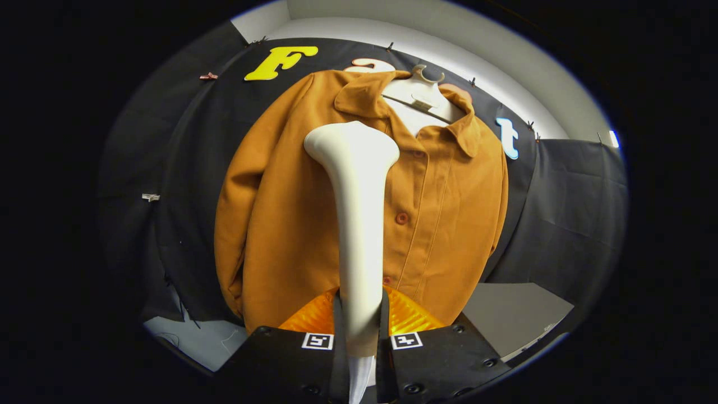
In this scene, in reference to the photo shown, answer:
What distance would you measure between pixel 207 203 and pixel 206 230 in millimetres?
121

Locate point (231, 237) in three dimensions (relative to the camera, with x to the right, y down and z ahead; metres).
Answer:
(-0.170, 0.042, 0.191)

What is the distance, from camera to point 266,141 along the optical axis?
0.639ft

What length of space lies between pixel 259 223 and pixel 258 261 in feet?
0.177

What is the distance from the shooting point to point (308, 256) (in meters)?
0.207

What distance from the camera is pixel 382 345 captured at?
0.063 metres

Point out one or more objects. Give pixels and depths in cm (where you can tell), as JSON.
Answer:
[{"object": "white hanger", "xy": [420, 95]}, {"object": "brown-orange buttoned jacket", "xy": [449, 207], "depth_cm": 23.4}, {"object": "white garment steamer", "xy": [359, 224], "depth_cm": 11.4}, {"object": "black cloth wall", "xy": [572, 207]}, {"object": "grey tabletop", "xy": [516, 314]}]

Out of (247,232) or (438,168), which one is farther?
(438,168)

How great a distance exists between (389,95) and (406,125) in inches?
2.90

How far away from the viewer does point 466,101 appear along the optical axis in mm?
227

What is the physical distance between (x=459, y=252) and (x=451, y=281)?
2.18 inches

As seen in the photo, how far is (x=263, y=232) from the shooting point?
192mm

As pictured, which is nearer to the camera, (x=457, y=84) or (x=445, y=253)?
(x=445, y=253)

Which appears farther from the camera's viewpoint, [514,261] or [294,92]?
[514,261]

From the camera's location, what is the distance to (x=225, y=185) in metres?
0.183

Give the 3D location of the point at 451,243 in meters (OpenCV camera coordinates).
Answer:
(0.126, 0.056, 0.236)

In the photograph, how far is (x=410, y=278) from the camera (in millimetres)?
228

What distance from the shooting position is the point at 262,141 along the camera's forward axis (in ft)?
0.634
